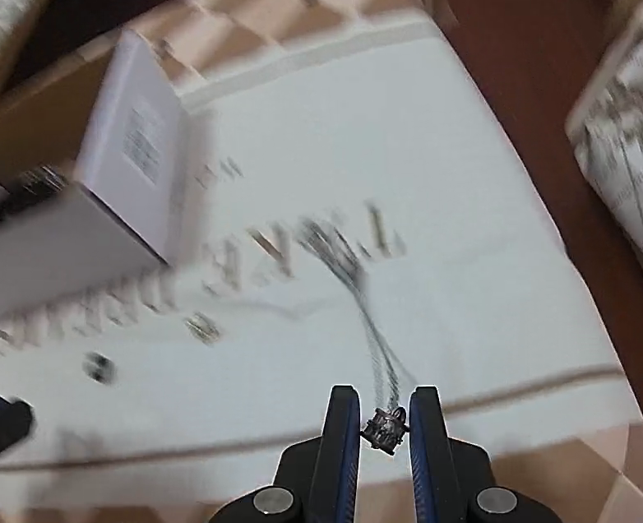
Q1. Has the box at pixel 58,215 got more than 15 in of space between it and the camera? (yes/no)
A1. no

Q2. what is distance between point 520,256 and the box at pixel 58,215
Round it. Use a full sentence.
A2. The direct distance between point 520,256 and the box at pixel 58,215 works out to 8 in.

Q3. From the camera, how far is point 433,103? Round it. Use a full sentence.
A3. The z-distance from the camera to point 433,103 is 10 in.

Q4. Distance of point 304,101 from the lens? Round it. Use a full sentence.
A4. Point 304,101 lies at roughly 11 in from the camera.

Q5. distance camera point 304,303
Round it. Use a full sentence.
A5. Looking through the camera, point 304,303 is about 9 in away.

